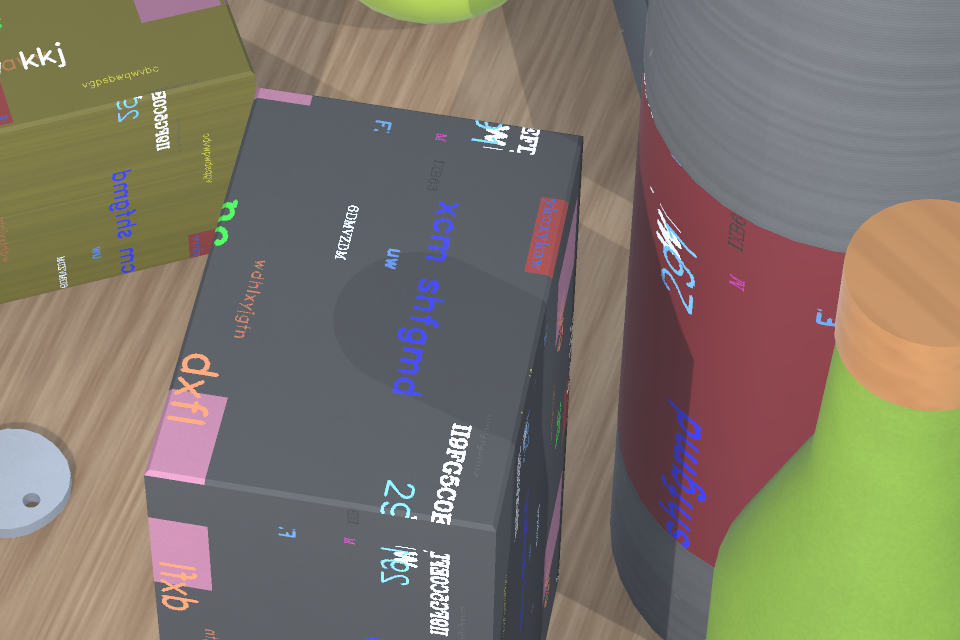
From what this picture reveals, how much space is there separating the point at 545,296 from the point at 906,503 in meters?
0.098

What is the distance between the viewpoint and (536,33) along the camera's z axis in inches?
37.09

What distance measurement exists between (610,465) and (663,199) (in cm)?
14.4

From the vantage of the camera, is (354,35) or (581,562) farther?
(354,35)

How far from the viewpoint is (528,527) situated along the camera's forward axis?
2.415 ft

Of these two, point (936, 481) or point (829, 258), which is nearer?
point (936, 481)

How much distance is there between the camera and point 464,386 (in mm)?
685

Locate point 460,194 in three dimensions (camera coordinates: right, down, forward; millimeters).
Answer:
(-4, -24, 712)

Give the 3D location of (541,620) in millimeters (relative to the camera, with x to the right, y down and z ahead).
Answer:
(13, 64, 810)

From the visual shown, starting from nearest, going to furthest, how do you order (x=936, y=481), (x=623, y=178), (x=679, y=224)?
1. (x=936, y=481)
2. (x=679, y=224)
3. (x=623, y=178)

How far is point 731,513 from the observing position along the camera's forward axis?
2.558 feet

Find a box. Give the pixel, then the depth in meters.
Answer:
[372, 383], 0.685 meters

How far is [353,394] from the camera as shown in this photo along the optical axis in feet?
2.241

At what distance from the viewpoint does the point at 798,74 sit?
2.196ft

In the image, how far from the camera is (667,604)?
0.823 m

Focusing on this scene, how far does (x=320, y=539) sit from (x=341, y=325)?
4.1 centimetres

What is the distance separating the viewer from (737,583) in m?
0.667
